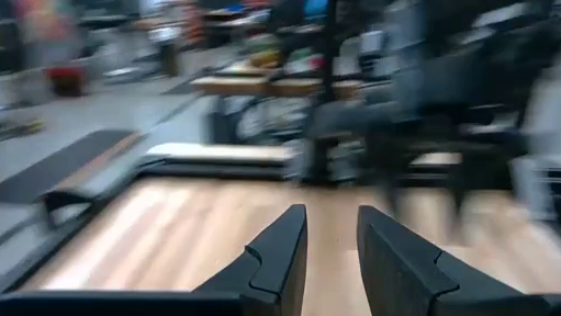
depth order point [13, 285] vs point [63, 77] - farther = point [63, 77]
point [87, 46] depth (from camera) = 5.34 metres
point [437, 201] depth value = 0.63 metres
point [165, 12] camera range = 5.29 metres
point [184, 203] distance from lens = 0.64 metres
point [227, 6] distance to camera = 5.13 metres
